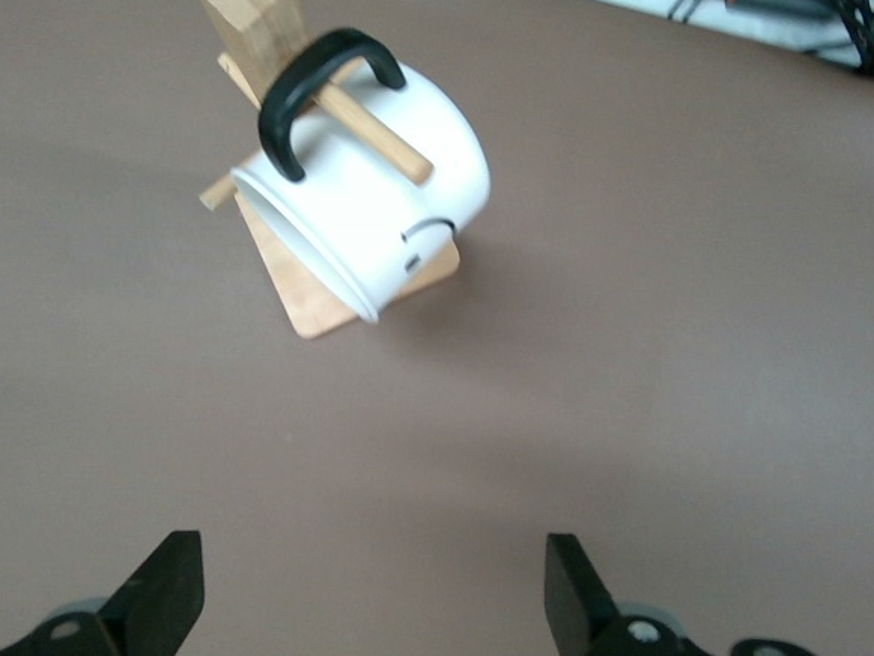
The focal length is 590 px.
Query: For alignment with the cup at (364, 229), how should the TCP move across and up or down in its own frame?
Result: left: 0.9 cm, up: 10.3 cm
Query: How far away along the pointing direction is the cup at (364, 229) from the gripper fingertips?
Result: 8.9 cm
